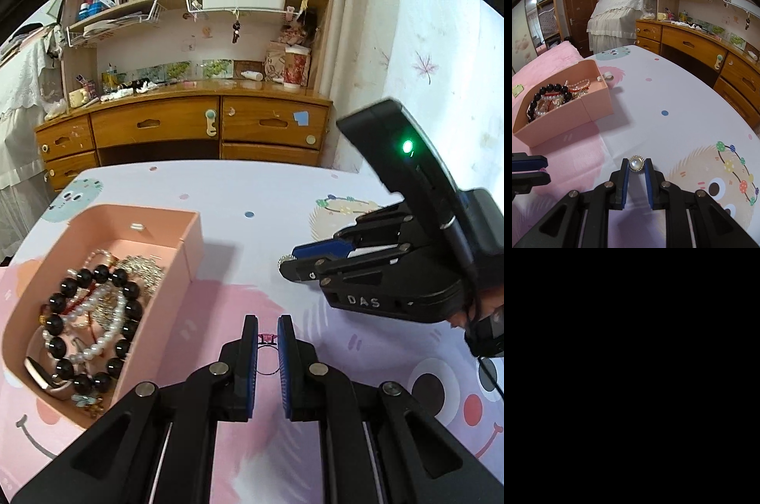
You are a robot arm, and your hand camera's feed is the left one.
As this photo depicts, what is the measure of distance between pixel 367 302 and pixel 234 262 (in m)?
0.133

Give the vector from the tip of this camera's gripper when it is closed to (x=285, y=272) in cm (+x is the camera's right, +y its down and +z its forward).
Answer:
(2.3, -2.3, 7.3)

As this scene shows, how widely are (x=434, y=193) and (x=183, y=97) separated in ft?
2.493

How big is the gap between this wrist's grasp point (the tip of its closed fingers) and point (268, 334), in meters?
0.048

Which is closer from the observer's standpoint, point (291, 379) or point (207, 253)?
point (291, 379)

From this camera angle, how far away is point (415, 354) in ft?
0.512

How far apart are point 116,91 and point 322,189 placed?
83.6 centimetres

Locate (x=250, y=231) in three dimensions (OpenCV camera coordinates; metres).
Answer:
(-0.002, -0.021, 0.250)

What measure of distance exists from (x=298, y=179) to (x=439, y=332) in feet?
0.893

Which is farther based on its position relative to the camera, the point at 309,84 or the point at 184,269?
the point at 309,84

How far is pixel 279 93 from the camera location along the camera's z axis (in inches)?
23.95

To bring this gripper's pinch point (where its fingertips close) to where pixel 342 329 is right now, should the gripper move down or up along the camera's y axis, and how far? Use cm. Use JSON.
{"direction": "down", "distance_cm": 2.2}

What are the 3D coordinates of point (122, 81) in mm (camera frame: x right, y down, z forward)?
(-714, -938, 908)

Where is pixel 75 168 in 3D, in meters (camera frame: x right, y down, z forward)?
(-0.738, -0.356, 0.751)

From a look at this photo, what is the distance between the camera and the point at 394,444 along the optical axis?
3.5 centimetres

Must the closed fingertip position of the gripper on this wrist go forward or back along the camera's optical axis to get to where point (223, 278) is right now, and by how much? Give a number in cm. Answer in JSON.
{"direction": "forward", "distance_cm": 7.8}

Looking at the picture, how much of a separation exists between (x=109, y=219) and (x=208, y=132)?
603 mm

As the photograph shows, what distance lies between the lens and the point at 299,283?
8.16 inches

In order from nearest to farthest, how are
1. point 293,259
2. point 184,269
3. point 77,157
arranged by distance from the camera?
point 184,269
point 293,259
point 77,157

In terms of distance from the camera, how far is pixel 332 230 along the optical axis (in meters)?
0.262

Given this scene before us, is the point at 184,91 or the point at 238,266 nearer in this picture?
the point at 238,266

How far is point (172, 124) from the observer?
0.672 m

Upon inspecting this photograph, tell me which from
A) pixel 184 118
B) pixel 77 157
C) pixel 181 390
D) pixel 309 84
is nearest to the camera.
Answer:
pixel 181 390

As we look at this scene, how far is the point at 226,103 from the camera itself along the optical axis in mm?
630

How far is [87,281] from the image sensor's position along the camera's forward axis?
0.486 ft

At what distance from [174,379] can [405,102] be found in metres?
0.532

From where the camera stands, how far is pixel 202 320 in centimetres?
17.7
